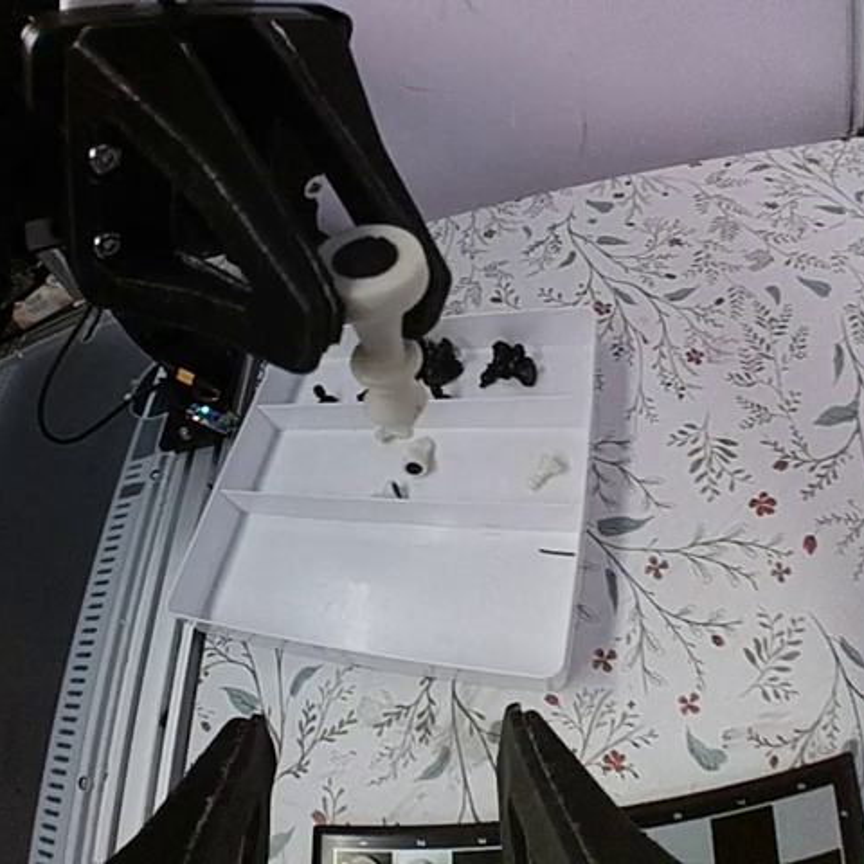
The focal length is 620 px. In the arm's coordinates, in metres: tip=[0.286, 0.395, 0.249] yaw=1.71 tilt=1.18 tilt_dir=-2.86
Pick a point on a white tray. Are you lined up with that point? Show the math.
White tray: at (432, 584)
Spot straight below the gripper: (535, 816)
Gap right in the image: about -0.047 m
Gap up in the image: about 0.148 m
Image right, in the arm's axes = (cos(yaw), sin(yaw)) = (cos(1.71), sin(1.71)) = (-0.139, 0.990)
Image up, in the arm's axes = (-sin(yaw), cos(yaw)) = (-0.990, -0.139)
Move = gap right * image right + gap up * image up = -0.047 * (-0.139, 0.990) + 0.148 * (-0.990, -0.139) = (-0.140, -0.067) m
Target = tip + move = (0.286, 0.395) + (-0.140, -0.067) = (0.146, 0.328) m
Length of the move = sqrt((-0.140)^2 + (-0.067)^2) = 0.155 m
Lined up (within 0.02 m)? 0.155 >= 0.02, so no
